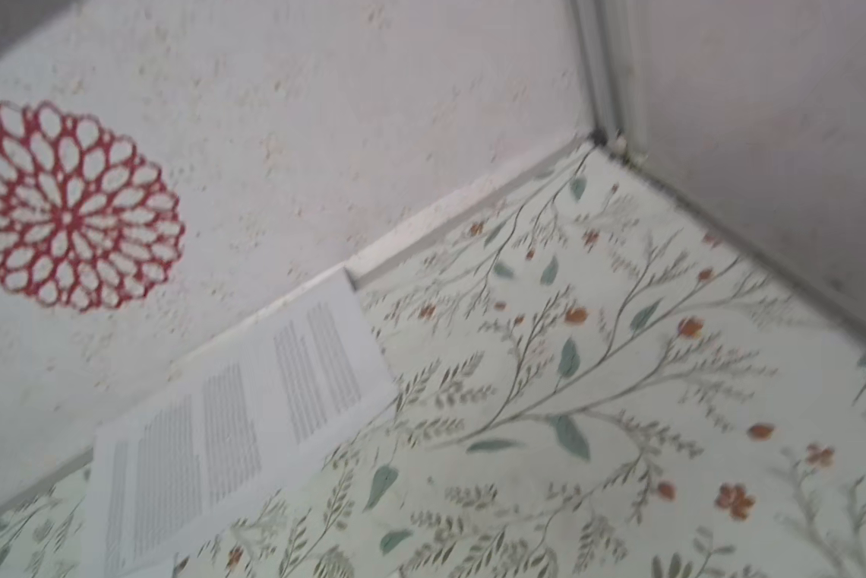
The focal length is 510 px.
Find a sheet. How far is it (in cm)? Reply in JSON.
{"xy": [247, 425], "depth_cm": 43.6}
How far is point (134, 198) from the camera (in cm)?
42.9
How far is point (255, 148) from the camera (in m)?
0.437
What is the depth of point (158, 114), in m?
0.399
